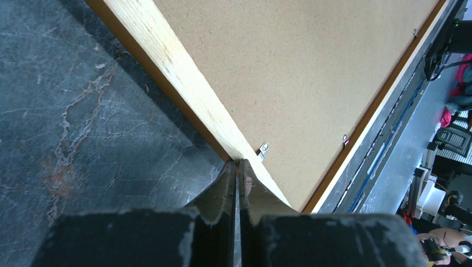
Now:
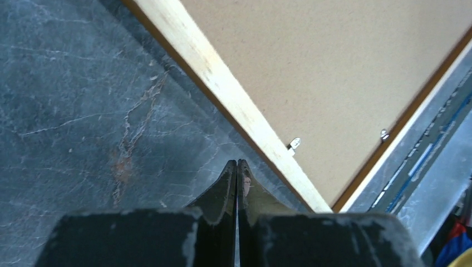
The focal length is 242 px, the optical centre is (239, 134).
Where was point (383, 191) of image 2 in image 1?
[346, 190]
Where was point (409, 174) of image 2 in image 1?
[368, 173]
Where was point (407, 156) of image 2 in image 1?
[366, 155]
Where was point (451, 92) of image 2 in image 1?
[398, 94]
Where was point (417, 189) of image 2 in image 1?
[374, 186]
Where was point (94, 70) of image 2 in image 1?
[13, 51]
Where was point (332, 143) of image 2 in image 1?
[300, 143]
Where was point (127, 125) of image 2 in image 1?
[66, 124]
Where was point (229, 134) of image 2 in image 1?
[194, 135]
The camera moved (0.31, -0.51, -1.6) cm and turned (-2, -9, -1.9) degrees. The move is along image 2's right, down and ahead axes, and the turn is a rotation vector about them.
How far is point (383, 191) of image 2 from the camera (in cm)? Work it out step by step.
Match in image 1: (346, 190)
Lens distortion: small
Without the rotation = (346, 190) rotated by (2, 9, 1.9) degrees = (392, 190)
Disparity in x = 392 - 383 = 9 px, too small to triangulate
Depth by eye ≈ 36.2 cm
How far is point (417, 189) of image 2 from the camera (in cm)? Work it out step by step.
Match in image 1: (374, 186)
Lens distortion: small
Without the rotation = (374, 186) rotated by (2, 9, 1.9) degrees = (426, 188)
Disparity in x = 426 - 417 = 9 px, too small to triangulate
Depth by eye ≈ 45.2 cm
